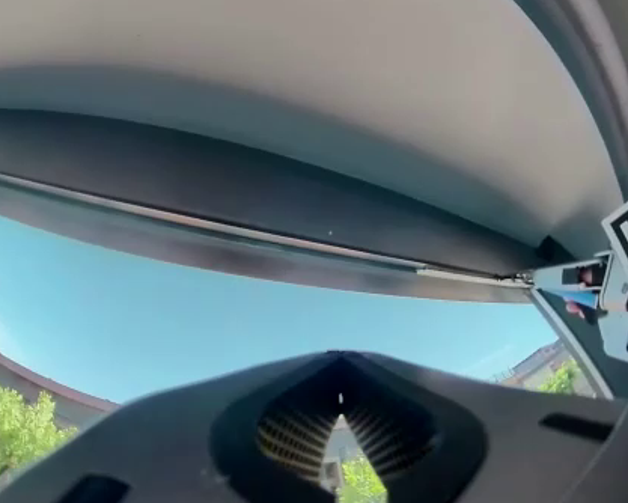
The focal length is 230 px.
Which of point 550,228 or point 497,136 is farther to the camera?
point 550,228

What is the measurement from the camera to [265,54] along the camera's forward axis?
17.3 centimetres

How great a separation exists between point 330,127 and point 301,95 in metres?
0.05

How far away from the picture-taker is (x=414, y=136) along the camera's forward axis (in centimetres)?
23.5

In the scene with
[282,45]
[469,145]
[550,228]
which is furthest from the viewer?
[550,228]

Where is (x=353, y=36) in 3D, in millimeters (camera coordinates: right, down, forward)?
(32, -207, 163)

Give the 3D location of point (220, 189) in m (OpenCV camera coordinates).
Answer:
(-0.100, -0.065, 0.230)

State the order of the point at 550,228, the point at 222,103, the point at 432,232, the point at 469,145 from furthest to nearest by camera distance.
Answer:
the point at 550,228 → the point at 432,232 → the point at 469,145 → the point at 222,103

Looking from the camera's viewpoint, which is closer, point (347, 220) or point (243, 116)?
point (243, 116)

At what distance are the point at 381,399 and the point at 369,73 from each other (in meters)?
0.27

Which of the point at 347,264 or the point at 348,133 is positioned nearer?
the point at 348,133

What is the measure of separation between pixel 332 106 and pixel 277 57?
73 mm

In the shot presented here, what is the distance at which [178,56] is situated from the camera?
0.16m

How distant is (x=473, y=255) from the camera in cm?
33.1

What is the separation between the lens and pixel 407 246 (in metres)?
0.29

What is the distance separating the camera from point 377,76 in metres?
0.19

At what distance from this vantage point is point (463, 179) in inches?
10.92

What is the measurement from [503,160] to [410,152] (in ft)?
0.54

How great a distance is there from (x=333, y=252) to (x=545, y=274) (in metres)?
0.28

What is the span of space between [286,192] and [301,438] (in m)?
0.22

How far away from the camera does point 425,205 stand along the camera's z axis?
30.2 cm

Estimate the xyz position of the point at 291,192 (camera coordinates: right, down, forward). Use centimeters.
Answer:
(-2.6, -6.7, 25.1)

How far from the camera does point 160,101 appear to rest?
19.1cm
